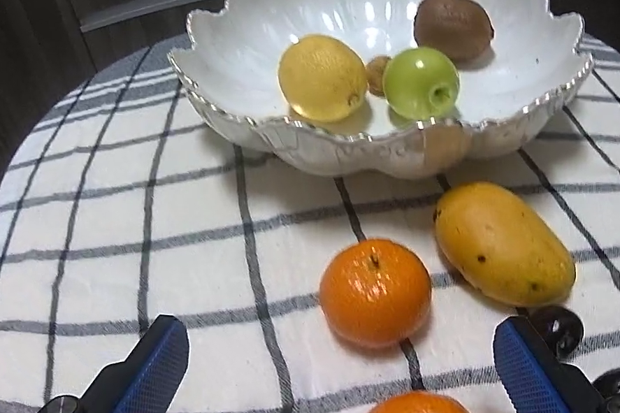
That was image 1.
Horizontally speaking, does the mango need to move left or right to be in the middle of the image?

Left

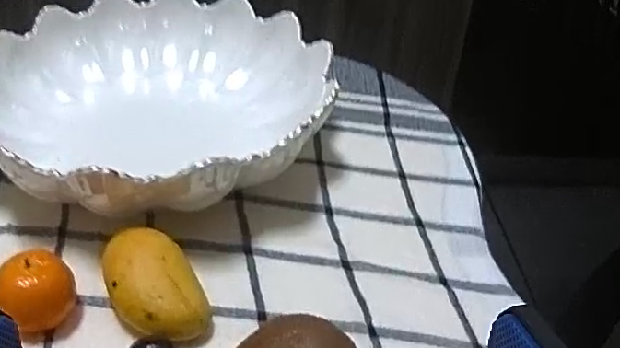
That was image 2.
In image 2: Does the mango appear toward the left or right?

Left

